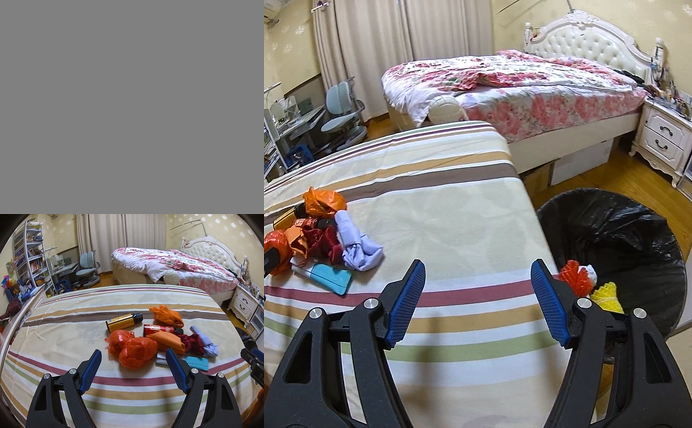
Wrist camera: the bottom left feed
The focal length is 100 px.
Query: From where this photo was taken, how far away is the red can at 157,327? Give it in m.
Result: 0.163 m
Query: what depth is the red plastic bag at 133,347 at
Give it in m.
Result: 0.119 m
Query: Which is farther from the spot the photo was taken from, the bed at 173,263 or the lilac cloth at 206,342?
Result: the bed
